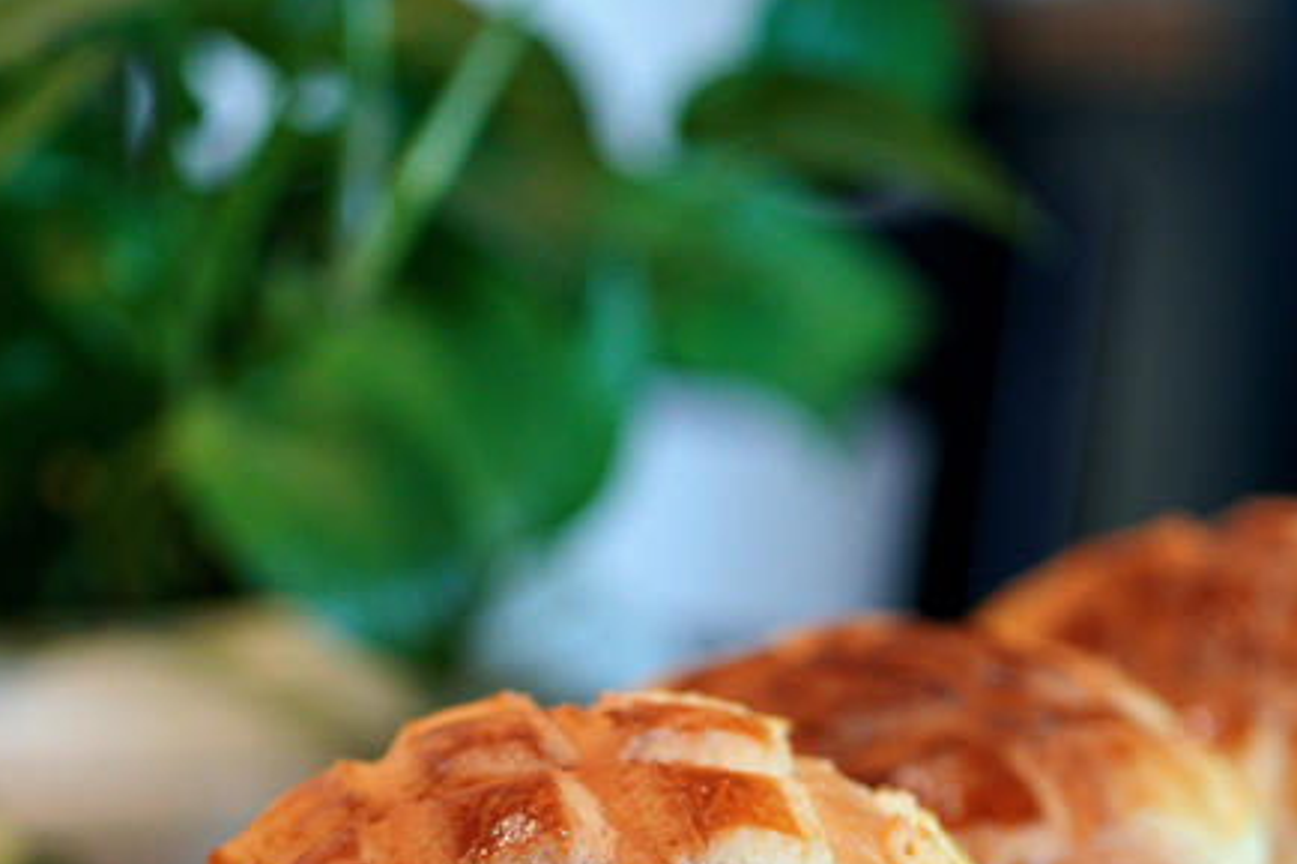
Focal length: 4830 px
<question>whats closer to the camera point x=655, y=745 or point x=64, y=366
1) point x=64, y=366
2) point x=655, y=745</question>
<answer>2) point x=655, y=745</answer>
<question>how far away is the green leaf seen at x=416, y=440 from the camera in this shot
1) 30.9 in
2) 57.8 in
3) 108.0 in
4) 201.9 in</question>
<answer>1) 30.9 in</answer>
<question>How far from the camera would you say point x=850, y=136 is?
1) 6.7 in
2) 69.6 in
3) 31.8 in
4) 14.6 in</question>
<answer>3) 31.8 in</answer>
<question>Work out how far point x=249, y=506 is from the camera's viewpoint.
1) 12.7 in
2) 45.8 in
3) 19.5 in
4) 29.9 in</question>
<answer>4) 29.9 in</answer>
